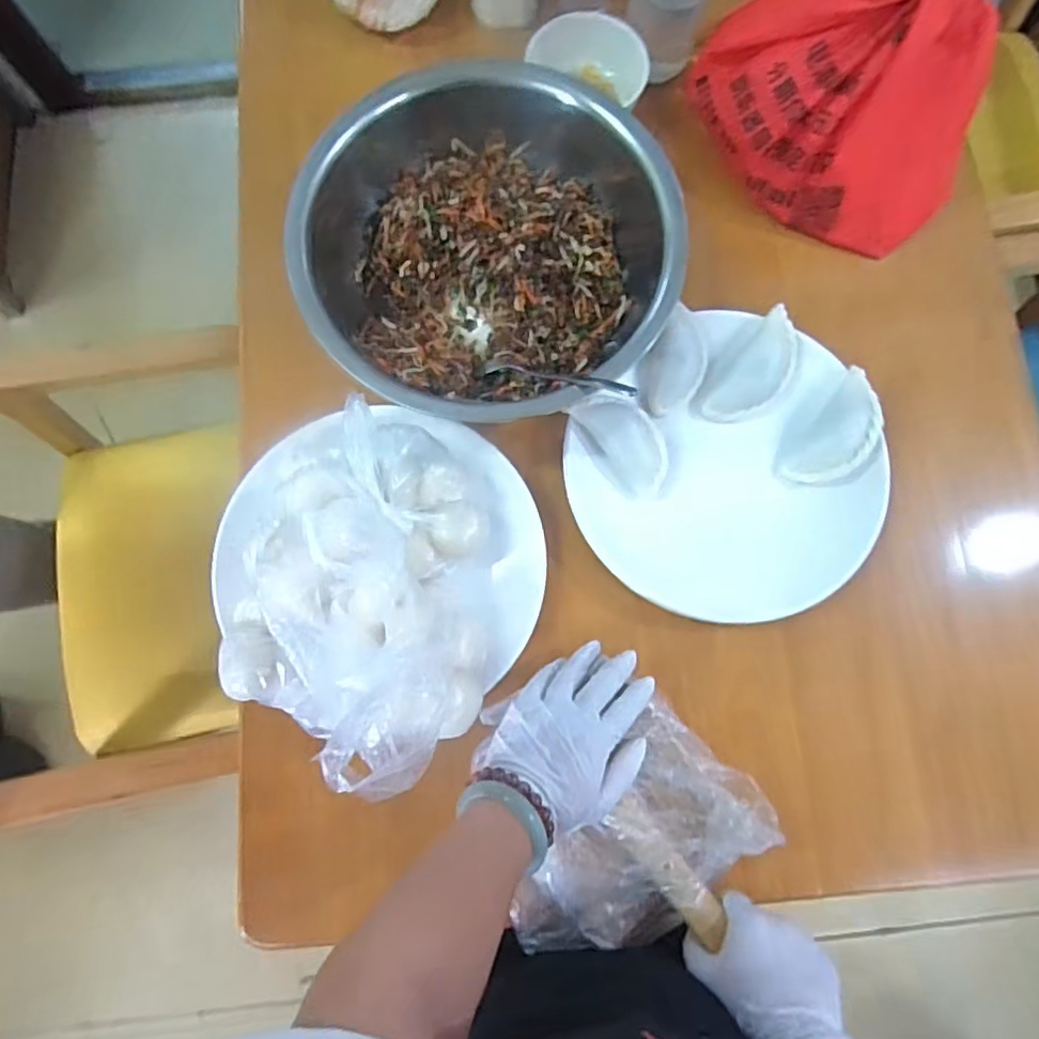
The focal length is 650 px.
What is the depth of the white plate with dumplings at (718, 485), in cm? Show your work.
Edges: (561, 464), (890, 464)
Actual size ≈ 30.8 cm
Size in pixels = 890 - 561 = 329 px
Depth = focal length * actual size / size in pixels = 650 * 30.8 / 329 = 60.9 cm
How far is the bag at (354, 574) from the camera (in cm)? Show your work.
Edges: (354, 397), (356, 796)
Actual size ≈ 32.3 cm
Size in pixels = sqrt((356 - 354)^2 + (796 - 397)^2) = 399 px
Depth = focal length * actual size / size in pixels = 650 * 32.3 / 399 = 52.6 cm
